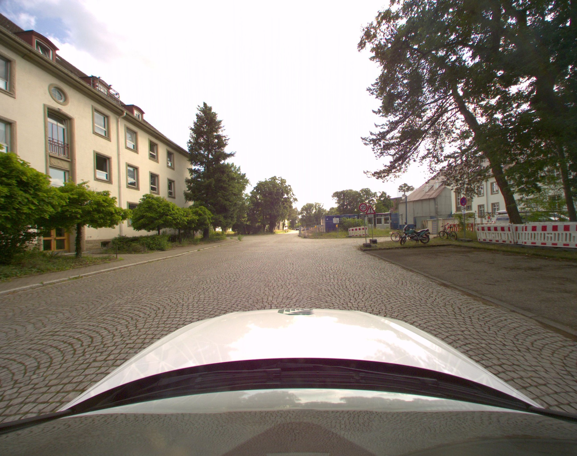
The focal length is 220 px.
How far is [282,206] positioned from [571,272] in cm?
6586

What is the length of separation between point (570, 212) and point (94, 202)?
30248 millimetres

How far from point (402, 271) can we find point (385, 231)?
21.3 m

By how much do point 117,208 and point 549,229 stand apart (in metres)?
20.8

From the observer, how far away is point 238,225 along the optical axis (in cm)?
5983

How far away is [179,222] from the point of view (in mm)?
18861

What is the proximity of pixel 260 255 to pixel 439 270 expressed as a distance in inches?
317

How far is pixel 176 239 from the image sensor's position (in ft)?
79.8

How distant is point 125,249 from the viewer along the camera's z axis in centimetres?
1610

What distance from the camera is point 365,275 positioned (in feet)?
21.8

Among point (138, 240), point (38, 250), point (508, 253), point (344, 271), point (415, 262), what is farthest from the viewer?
point (138, 240)

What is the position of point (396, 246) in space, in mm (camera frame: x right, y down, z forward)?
(6551, 1258, 13637)

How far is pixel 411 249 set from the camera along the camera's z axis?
41.2ft

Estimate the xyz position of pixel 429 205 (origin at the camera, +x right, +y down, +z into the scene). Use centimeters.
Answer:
(3686, -570, 5828)

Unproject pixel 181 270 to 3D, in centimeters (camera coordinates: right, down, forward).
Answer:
(-427, 165, 831)

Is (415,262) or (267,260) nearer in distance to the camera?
(415,262)

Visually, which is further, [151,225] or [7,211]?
[151,225]

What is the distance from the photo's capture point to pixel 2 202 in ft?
21.2

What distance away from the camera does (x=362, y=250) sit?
13.8 metres

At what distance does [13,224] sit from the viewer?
7.01 m

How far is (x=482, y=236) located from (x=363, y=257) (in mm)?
7834

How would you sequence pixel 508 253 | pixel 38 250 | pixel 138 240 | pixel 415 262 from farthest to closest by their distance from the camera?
pixel 138 240 > pixel 38 250 > pixel 508 253 > pixel 415 262

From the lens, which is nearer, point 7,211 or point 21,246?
point 7,211
